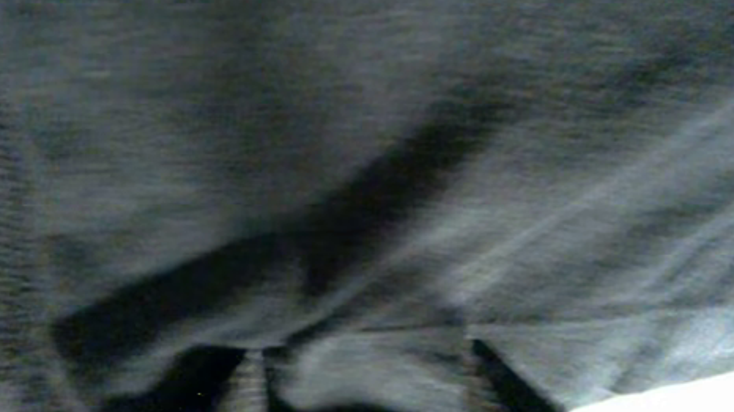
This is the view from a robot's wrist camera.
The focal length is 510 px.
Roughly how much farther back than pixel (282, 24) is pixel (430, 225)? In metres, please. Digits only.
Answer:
0.024
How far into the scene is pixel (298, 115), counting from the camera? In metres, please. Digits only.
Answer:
0.068
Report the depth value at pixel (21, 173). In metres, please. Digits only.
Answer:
0.062
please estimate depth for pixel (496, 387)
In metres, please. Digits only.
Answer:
0.074
